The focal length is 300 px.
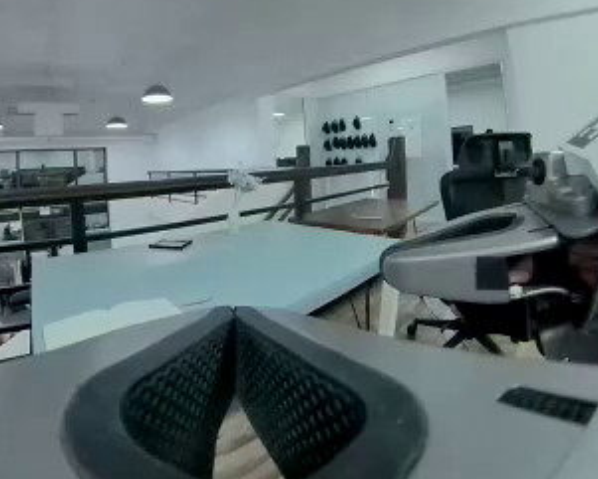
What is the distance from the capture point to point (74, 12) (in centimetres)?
246.8

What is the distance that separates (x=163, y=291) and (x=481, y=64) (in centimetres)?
524.7

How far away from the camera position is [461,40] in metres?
2.482

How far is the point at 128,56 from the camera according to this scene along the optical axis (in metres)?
3.860

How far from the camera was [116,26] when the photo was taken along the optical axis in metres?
3.032

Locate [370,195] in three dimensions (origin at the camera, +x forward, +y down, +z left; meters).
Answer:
(2.813, -0.388, -0.669)

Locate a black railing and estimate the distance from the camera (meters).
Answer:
(100, 193), 1.070 meters

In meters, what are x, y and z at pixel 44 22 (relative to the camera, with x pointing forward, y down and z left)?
(2.405, -2.775, 3.365)

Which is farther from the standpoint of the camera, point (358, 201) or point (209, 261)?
point (358, 201)

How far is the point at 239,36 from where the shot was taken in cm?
376.3

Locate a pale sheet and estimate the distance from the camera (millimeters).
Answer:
(100, 324), 547 millimeters

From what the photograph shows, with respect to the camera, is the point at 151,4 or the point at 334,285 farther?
the point at 151,4

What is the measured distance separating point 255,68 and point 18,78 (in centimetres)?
437.6

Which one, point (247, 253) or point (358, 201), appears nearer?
point (247, 253)

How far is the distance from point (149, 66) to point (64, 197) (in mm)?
4770

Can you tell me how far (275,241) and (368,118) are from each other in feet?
14.720

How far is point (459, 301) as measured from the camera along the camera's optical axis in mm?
181

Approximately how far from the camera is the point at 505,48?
3.405 meters

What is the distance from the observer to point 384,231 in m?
1.494
